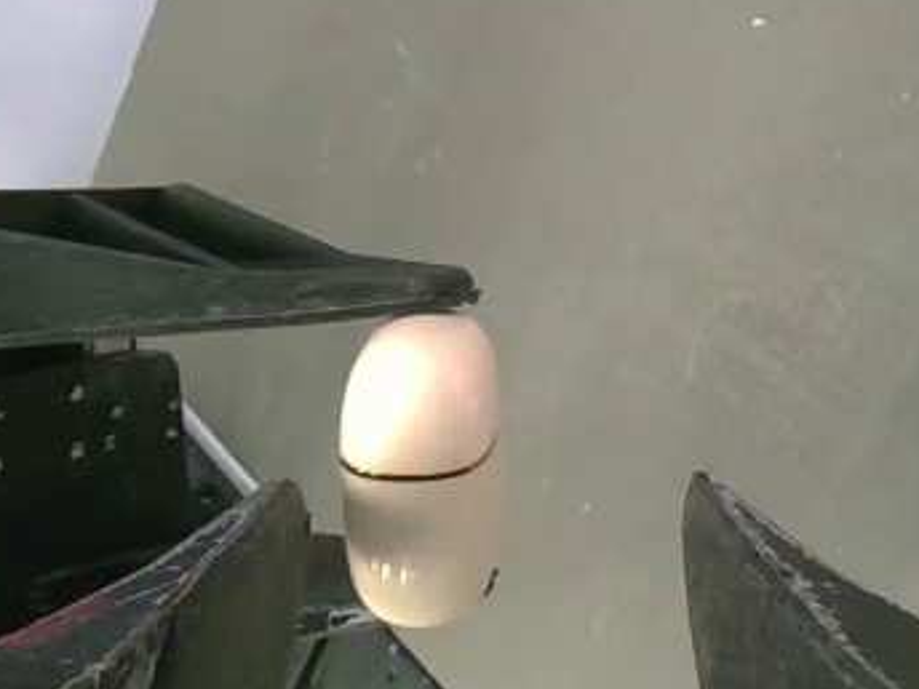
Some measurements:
how wide is the earbud at (418, 436), more than 2 inches? (Y/N)
=> N
Please tell me the depth of the earbud at (418, 436) as seen from the camera. [inches]
=> 6.0
Could you tell me how long the earbud at (418, 436) is in the real world, in inches?
=> 1.9
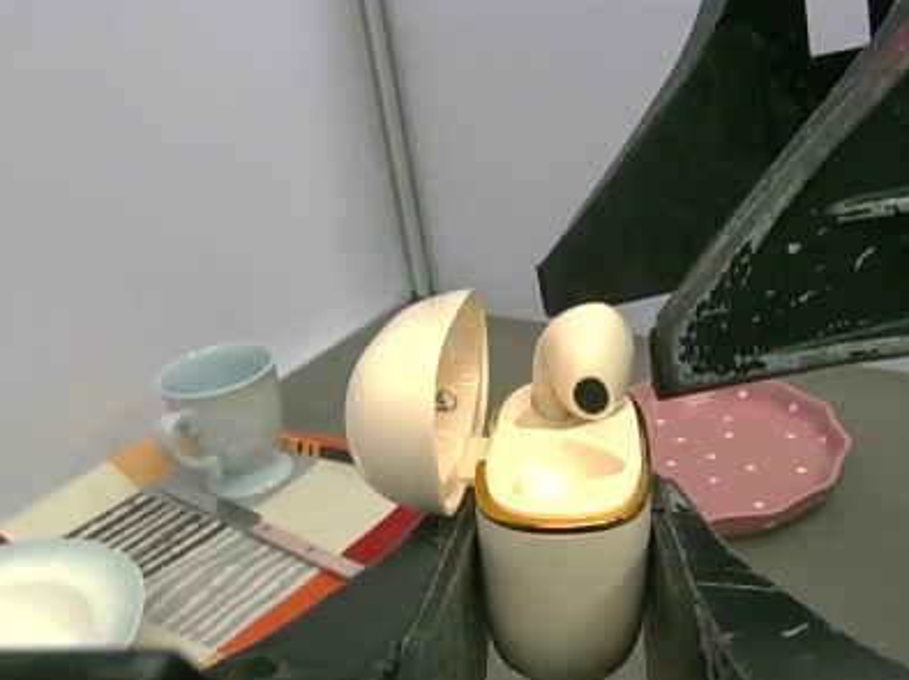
Please tell me the depth of the pink dish as seen from the camera. [inches]
=> 25.5
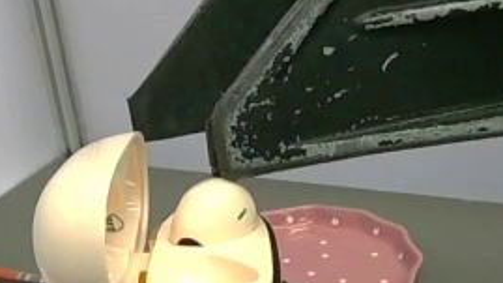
Please tell me the depth of the earbud as seen from the camera. [inches]
=> 5.2
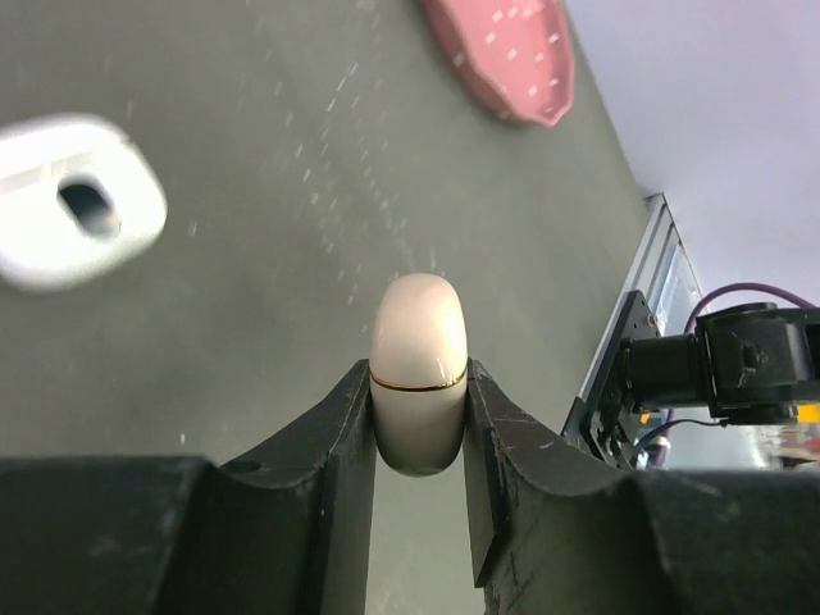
Please tell me the depth of the pink plate as seen from the camera. [inches]
=> 15.5
